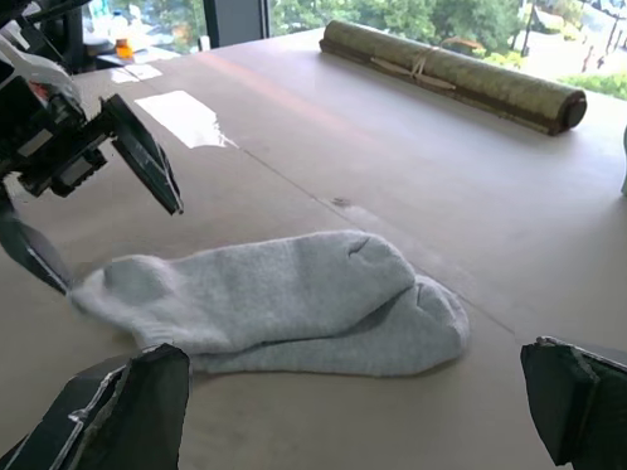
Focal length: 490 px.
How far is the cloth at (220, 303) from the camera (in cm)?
26.2
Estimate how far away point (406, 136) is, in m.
0.438
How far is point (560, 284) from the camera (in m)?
0.277
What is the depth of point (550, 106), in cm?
42.0
